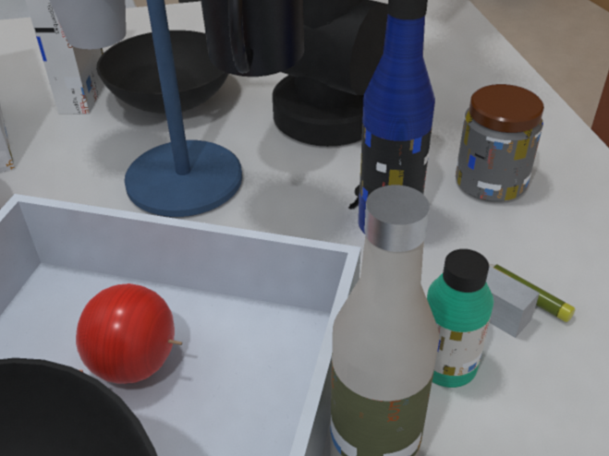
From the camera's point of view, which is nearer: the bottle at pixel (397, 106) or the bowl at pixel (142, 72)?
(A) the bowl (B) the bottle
(B)
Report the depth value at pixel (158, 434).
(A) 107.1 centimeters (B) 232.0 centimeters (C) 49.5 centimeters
(C)
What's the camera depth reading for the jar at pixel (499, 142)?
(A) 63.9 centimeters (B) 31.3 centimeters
(A)
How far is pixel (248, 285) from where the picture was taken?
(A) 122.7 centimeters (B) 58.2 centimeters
(B)
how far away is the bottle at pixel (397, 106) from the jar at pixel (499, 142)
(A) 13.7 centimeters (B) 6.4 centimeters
(A)
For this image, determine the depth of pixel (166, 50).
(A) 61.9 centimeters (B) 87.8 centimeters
(A)
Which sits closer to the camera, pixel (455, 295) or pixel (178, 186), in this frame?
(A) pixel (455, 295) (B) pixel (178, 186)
(A)
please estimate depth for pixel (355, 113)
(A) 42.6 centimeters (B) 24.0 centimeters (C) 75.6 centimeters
(C)
